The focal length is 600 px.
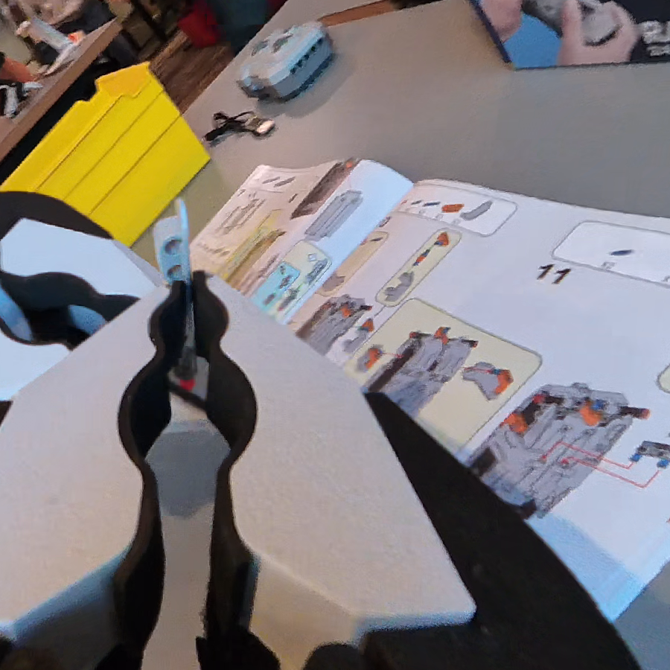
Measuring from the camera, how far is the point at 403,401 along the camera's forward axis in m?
0.235

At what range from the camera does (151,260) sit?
48.8 cm

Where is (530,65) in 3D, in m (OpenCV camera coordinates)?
(0.091, -0.135, 0.332)

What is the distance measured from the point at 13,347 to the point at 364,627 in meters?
0.143

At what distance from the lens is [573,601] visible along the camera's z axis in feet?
0.243

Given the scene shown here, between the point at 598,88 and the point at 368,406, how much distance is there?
0.826ft

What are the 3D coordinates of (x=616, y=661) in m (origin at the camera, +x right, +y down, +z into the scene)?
(0.027, 0.033, 0.069)

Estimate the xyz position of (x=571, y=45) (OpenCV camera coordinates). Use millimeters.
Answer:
(99, -130, 301)

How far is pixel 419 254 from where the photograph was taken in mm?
277

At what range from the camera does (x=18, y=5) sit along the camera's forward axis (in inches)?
68.47

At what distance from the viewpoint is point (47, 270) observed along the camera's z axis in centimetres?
18.3

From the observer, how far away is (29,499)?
2.78 inches

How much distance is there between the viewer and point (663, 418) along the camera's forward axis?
0.612 feet

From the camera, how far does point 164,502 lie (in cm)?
27.6
